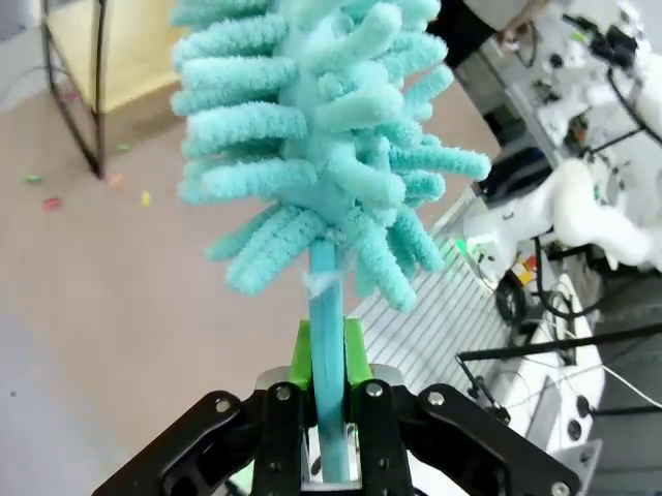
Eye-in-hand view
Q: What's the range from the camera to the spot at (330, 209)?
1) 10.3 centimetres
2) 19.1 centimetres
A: 1) 10.3 centimetres
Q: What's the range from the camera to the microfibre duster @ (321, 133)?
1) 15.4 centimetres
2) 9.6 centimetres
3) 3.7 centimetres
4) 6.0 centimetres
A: 2) 9.6 centimetres
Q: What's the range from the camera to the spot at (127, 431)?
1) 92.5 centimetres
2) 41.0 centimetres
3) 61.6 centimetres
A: 2) 41.0 centimetres
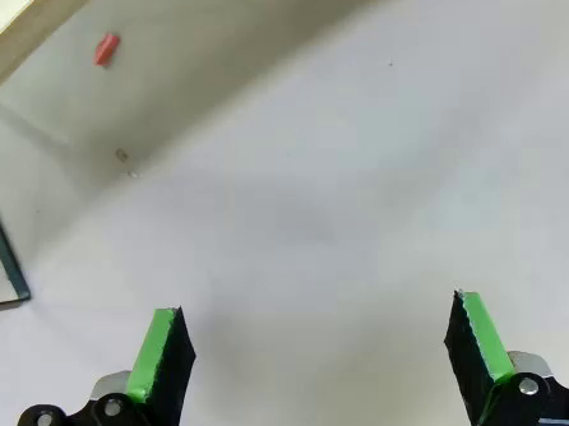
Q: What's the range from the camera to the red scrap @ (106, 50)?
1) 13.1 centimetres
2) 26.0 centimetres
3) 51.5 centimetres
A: 2) 26.0 centimetres
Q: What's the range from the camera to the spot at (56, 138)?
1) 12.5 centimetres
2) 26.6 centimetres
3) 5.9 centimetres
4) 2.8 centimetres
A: 2) 26.6 centimetres
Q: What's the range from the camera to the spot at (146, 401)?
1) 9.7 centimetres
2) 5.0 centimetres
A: 1) 9.7 centimetres
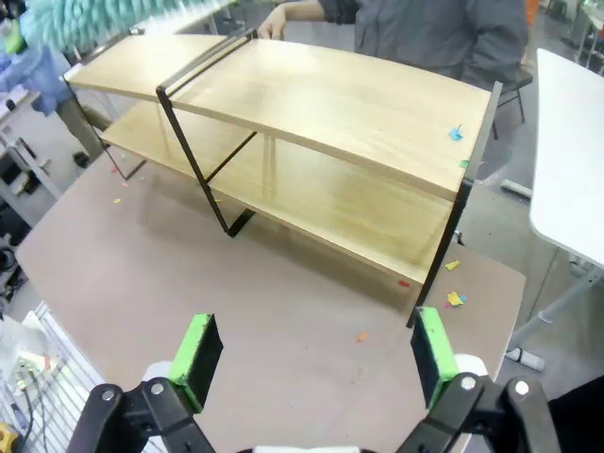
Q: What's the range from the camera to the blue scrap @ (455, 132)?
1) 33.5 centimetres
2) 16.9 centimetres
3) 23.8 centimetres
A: 1) 33.5 centimetres
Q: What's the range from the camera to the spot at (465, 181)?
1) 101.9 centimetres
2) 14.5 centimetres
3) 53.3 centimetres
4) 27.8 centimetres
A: 4) 27.8 centimetres
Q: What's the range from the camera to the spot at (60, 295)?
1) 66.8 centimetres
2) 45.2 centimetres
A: 1) 66.8 centimetres
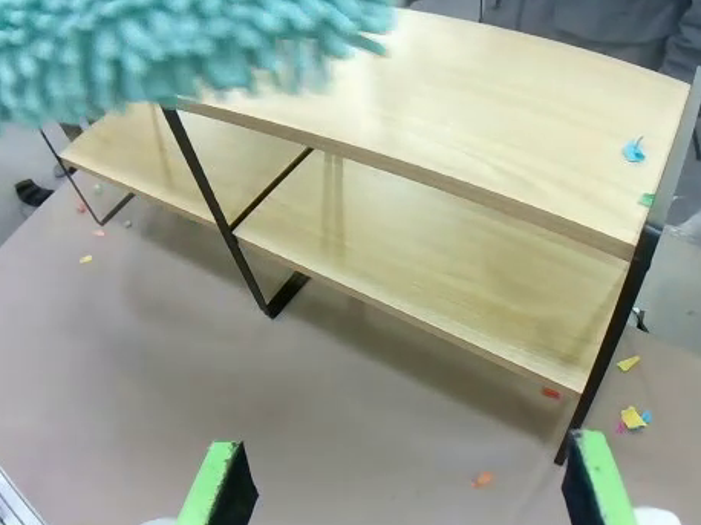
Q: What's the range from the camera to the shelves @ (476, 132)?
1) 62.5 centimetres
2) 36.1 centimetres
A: 2) 36.1 centimetres
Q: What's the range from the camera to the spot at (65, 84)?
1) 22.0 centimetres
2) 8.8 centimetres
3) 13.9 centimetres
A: 1) 22.0 centimetres
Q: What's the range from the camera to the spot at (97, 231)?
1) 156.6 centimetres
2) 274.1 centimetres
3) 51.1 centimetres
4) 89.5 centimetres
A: 4) 89.5 centimetres
